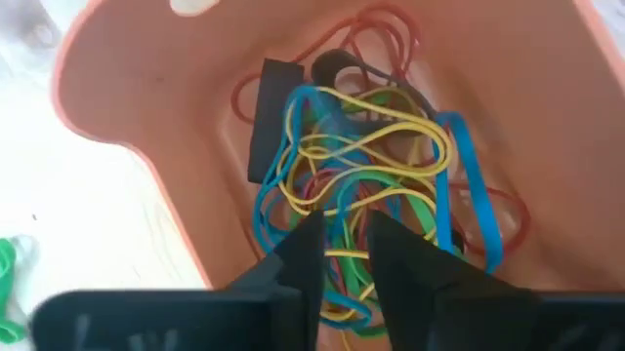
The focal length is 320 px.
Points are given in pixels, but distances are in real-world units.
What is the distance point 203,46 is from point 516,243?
160mm

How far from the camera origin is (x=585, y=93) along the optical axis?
8.1 centimetres

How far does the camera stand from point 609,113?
0.077 m

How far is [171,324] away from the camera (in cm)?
3.5

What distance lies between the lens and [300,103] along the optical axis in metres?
0.140

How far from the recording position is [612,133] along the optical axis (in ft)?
0.260

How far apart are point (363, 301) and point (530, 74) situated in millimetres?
109

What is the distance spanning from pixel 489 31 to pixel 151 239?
0.197 m

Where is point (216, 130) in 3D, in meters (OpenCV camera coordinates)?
(-0.049, -0.024, 0.167)

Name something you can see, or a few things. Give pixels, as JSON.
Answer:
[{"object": "yellow band", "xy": [344, 255]}]

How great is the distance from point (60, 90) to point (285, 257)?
0.094 meters

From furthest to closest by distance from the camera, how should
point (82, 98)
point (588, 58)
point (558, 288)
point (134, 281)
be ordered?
point (134, 281) → point (558, 288) → point (82, 98) → point (588, 58)

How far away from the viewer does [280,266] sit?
66mm

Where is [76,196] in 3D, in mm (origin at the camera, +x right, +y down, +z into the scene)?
(-148, 14, 200)

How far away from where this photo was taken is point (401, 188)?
128 mm

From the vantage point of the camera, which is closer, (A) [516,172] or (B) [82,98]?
(B) [82,98]

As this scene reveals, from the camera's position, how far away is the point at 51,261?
207 millimetres

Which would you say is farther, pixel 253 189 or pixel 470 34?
pixel 253 189
